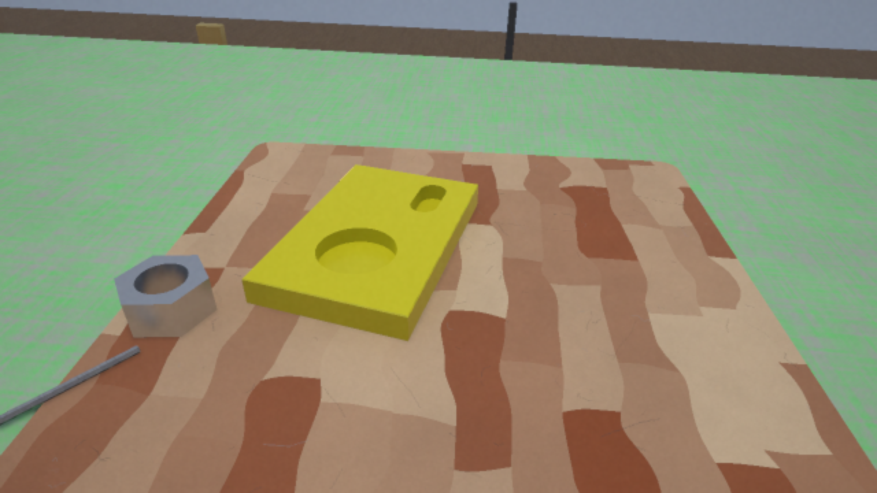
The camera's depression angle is 34 deg.
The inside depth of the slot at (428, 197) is 0.9 centimetres.
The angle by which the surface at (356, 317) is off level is 90 deg.
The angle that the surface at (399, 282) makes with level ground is 0 deg.
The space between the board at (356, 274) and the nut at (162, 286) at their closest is 1.2 centimetres.
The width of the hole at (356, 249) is 3.7 centimetres.
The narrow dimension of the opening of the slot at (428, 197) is 1.4 centimetres.
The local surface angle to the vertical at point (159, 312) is 0 deg.
